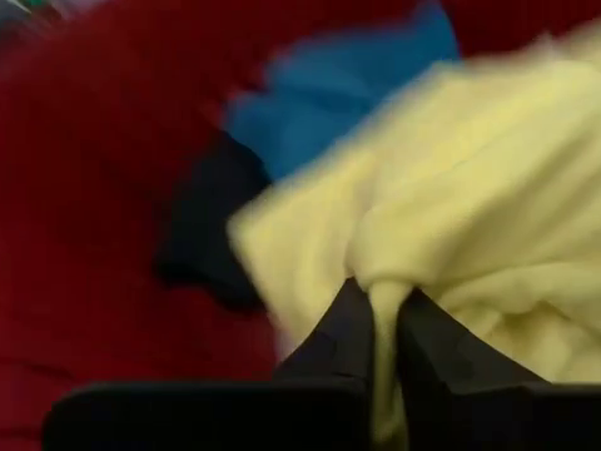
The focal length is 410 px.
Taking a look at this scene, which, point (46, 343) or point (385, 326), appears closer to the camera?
point (385, 326)

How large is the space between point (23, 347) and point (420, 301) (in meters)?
0.181

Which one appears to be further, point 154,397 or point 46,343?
point 46,343

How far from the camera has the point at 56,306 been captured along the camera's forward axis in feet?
0.721

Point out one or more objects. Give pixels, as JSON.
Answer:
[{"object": "yellow T-shirt", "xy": [520, 214]}]

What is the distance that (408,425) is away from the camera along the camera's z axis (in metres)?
0.078

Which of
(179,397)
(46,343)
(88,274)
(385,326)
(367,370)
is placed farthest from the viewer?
(88,274)

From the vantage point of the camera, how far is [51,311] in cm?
21.5

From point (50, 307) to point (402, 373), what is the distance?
200 millimetres

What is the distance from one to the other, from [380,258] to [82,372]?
0.166m

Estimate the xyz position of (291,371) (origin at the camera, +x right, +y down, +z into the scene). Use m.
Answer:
(-0.001, 0.022, 0.061)

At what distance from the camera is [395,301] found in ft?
0.290

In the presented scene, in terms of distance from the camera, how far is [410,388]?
0.249 ft

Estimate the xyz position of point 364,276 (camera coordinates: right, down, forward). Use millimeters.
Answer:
(15, 12, 93)

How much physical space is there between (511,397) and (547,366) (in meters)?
0.087

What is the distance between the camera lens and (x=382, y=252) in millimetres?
95

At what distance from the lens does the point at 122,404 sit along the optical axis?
3.6 centimetres

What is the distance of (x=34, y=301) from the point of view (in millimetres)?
213
